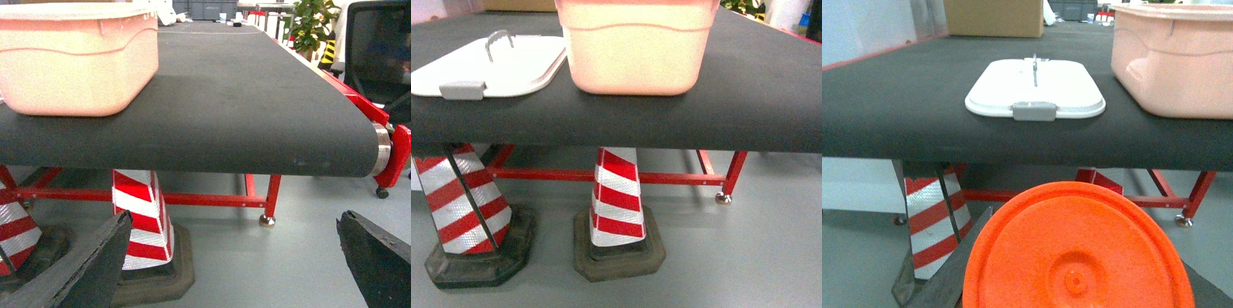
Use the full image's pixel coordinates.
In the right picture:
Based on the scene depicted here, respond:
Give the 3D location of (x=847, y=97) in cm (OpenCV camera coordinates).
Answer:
(-33.5, -11.5, 47.6)

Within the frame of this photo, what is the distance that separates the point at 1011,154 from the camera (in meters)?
0.412

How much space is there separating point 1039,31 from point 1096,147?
106.0 cm

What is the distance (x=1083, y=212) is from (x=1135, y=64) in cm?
43.3

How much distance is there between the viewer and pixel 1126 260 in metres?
0.063

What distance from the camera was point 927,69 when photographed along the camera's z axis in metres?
0.674

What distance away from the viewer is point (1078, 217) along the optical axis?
0.065 metres

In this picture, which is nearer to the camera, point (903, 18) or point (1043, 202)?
point (1043, 202)

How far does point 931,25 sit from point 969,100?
1.143 m

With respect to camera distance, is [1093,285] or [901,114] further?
[901,114]

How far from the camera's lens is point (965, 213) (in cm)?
92.3

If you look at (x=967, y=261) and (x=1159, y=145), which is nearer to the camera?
(x=967, y=261)

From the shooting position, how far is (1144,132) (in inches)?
15.44

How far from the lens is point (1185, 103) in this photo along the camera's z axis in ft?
1.209

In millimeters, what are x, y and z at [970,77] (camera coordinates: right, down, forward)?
(-138, -195, 607)

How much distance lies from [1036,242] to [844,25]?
39.75 inches

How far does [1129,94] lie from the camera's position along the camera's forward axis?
496 millimetres
